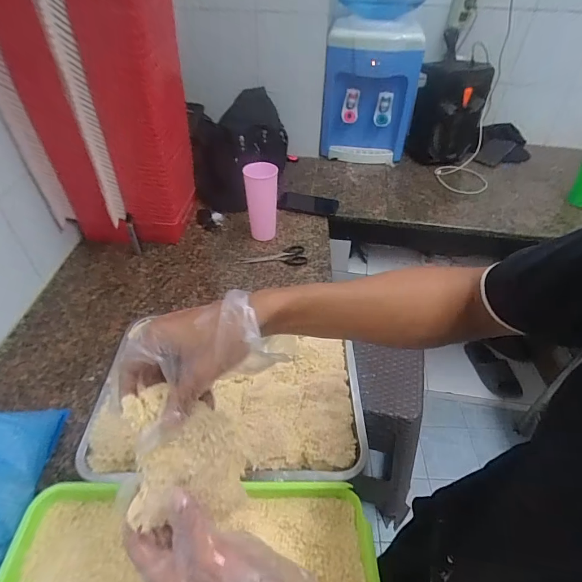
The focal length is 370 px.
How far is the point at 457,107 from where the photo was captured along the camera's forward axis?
1110 mm

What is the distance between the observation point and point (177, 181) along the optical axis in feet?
2.89

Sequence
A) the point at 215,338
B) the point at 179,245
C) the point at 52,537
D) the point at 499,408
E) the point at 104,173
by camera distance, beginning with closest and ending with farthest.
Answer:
the point at 215,338 < the point at 52,537 < the point at 104,173 < the point at 179,245 < the point at 499,408

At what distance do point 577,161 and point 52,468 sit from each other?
5.191ft

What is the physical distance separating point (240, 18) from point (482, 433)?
1.70 m

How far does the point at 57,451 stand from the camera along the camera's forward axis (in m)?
0.54

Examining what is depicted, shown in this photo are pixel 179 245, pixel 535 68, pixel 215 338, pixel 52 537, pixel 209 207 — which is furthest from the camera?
pixel 535 68

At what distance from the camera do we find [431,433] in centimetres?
145.7

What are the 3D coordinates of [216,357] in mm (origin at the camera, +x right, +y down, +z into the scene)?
(-60, 54, 300)

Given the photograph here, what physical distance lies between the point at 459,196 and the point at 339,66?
0.49 m

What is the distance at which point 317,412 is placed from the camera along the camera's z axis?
51.9cm

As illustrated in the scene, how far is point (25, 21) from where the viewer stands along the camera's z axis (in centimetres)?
55.1

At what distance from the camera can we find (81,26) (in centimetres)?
58.8

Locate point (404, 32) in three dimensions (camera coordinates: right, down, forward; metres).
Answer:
(0.313, -0.714, 1.032)

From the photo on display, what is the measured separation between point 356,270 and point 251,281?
45.6 centimetres

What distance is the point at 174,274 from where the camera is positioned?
2.718 feet

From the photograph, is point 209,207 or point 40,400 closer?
point 40,400

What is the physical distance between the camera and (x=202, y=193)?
101.4 cm

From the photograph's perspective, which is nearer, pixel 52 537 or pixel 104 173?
pixel 52 537

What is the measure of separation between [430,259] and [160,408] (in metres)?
1.05

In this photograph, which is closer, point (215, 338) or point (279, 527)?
point (215, 338)

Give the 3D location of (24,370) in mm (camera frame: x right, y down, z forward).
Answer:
(-454, 135, 636)

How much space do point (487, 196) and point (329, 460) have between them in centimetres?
93.1
